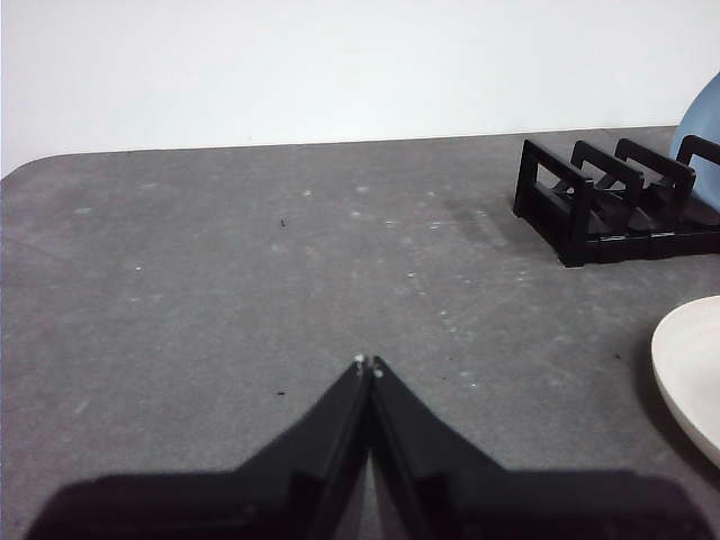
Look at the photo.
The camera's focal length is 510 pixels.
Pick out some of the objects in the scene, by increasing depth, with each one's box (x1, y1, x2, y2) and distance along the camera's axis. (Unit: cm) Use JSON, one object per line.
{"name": "white plate", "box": [651, 296, 720, 467], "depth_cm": 32.4}
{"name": "black dish rack", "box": [513, 135, 720, 267], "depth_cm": 42.4}

